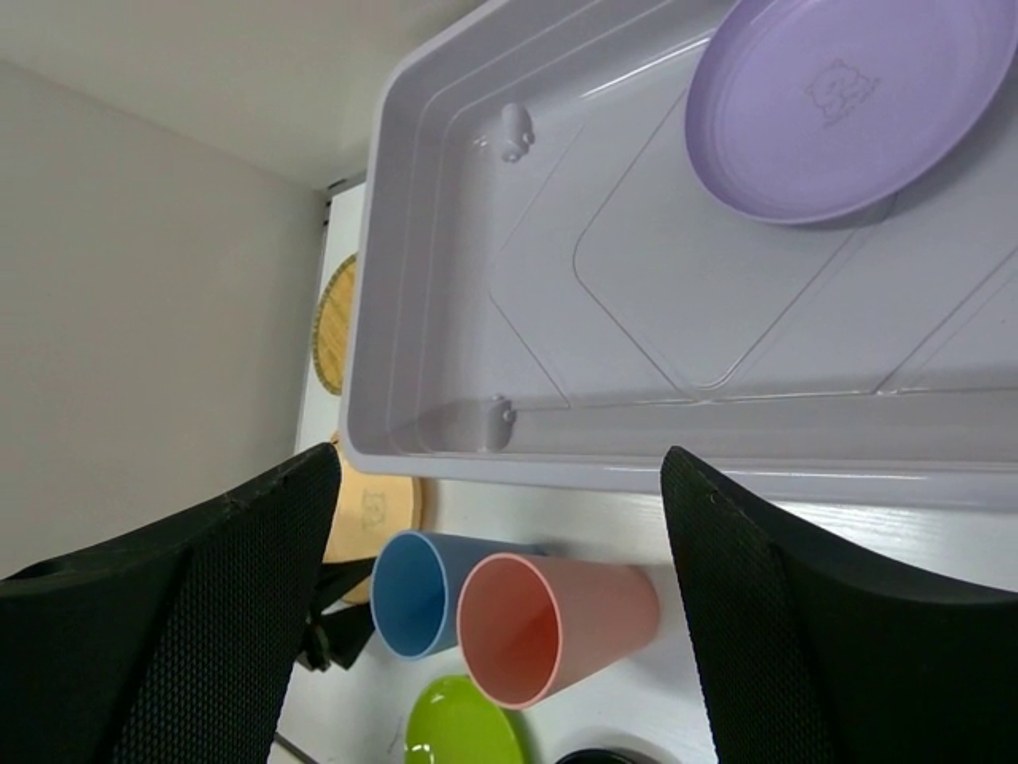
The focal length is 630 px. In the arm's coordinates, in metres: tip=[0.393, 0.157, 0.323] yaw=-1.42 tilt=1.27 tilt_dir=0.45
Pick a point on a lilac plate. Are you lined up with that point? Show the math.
Lilac plate: pixel (843, 104)
Where the gripper would land if it went straight down: (872, 514)
Offset right in the image: about 0.023 m (as if seen from straight overhead; perspective puts the point's pixel left of the landing spot)
Offset up in the image: about 0.262 m
Image right, in the arm's axes = (cos(yaw), sin(yaw)) = (cos(-1.42), sin(-1.42)) = (0.150, -0.989)
Image up, in the arm's axes = (-sin(yaw), cos(yaw)) = (0.989, 0.150)
Move = offset right * image right + offset up * image up = 0.023 * (0.150, -0.989) + 0.262 * (0.989, 0.150) = (0.263, 0.017) m
Target = tip + move = (0.393, 0.157) + (0.263, 0.017) = (0.656, 0.174) m
Length of the move = sqrt(0.263^2 + 0.017^2) = 0.264 m
Lined up (within 0.02 m)? 0.264 >= 0.02, so no
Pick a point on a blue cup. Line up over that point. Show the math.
Blue cup: pixel (417, 594)
Where the gripper would land if it went straight down: (872, 514)
Offset right in the image: about -0.300 m
Offset up in the image: about -0.052 m
Image right, in the arm's axes = (cos(yaw), sin(yaw)) = (cos(-1.42), sin(-1.42)) = (0.150, -0.989)
Image up, in the arm's axes = (-sin(yaw), cos(yaw)) = (0.989, 0.150)
Move = offset right * image right + offset up * image up = -0.300 * (0.150, -0.989) + (-0.052) * (0.989, 0.150) = (-0.096, 0.289) m
Target = tip + move = (0.393, 0.157) + (-0.096, 0.289) = (0.297, 0.446) m
Length of the move = sqrt((-0.096)^2 + 0.289^2) = 0.305 m
Lined up to begin with (within 0.02 m)? 0.305 >= 0.02, so no
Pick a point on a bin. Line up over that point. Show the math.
Bin: pixel (637, 287)
Where the gripper would land if it went straight down: (872, 514)
Offset right in the image: about -0.144 m
Offset up in the image: about 0.182 m
Image right, in the arm's axes = (cos(yaw), sin(yaw)) = (cos(-1.42), sin(-1.42)) = (0.150, -0.989)
Image up, in the arm's axes = (-sin(yaw), cos(yaw)) = (0.989, 0.150)
Move = offset right * image right + offset up * image up = -0.144 * (0.150, -0.989) + 0.182 * (0.989, 0.150) = (0.158, 0.170) m
Target = tip + move = (0.393, 0.157) + (0.158, 0.170) = (0.551, 0.327) m
Length of the move = sqrt(0.158^2 + 0.170^2) = 0.232 m
Lined up to begin with (within 0.02 m)? 0.232 >= 0.02, so no
